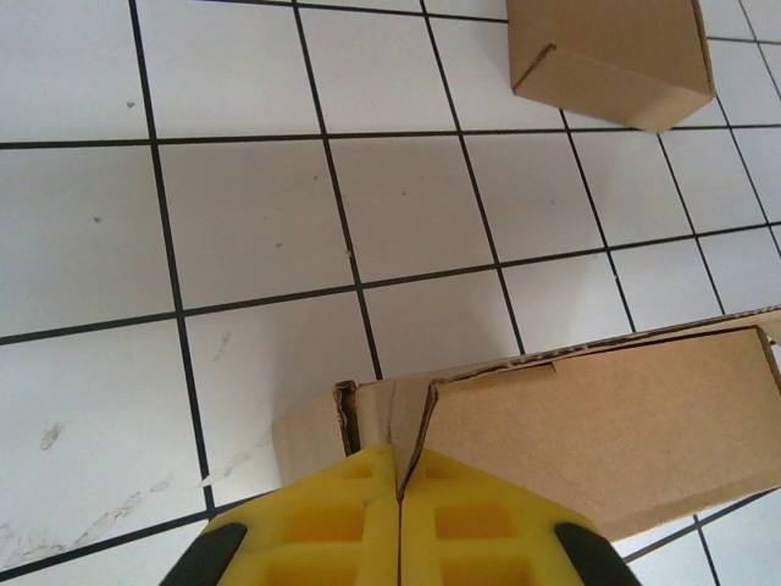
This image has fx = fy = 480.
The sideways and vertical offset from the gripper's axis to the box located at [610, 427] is 6.1 centimeters right and 2.1 centimeters down.
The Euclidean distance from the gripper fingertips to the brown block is 35.9 centimeters.
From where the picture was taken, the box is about 13.5 centimeters away.
